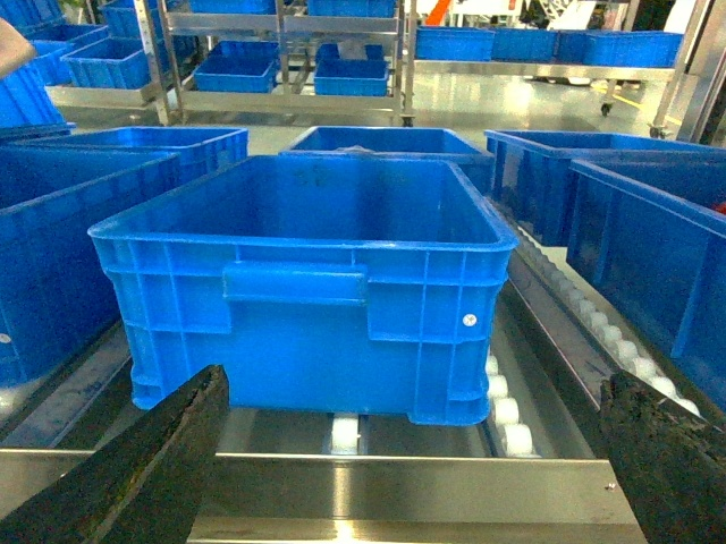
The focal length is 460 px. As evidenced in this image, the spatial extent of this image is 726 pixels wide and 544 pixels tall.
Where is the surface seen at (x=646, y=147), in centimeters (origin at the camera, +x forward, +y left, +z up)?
(95.9, -58.3, 29.0)

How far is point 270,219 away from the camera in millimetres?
730

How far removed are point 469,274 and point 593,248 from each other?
440 mm

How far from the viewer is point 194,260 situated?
0.328m

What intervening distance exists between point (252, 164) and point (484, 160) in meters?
0.369

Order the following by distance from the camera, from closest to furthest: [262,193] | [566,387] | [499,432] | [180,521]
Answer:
[180,521], [499,432], [566,387], [262,193]

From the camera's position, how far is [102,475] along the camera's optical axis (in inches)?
2.57

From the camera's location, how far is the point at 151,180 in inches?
25.20

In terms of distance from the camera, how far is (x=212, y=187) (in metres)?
0.538

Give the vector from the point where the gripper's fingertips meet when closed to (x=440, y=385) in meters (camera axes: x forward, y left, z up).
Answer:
(0.266, -0.047, -0.060)

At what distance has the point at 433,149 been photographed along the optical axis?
1.111m

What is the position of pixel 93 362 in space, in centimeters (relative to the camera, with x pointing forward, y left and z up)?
(42.5, 26.2, -7.4)

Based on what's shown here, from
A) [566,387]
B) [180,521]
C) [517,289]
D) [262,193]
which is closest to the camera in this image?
[180,521]

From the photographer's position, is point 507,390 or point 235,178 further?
point 235,178

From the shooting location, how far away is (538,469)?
0.328 meters

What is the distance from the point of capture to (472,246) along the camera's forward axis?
316 mm

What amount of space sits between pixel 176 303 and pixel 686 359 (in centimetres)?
49.9

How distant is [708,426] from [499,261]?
0.248 meters

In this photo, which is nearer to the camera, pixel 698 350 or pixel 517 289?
pixel 698 350

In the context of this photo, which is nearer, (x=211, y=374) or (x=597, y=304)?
(x=211, y=374)

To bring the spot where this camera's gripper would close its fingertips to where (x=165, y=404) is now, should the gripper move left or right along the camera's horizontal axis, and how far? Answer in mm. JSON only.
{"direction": "left", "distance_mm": 47}

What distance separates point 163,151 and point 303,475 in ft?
2.108

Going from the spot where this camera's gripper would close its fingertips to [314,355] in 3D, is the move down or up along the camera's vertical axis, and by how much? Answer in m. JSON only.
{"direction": "down", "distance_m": 0.034}

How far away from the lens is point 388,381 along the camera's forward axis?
36.9 cm

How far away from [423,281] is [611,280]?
424 millimetres

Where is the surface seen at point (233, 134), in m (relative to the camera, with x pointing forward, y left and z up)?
(1.016, 0.312, 0.337)

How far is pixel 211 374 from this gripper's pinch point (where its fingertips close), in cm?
4.3
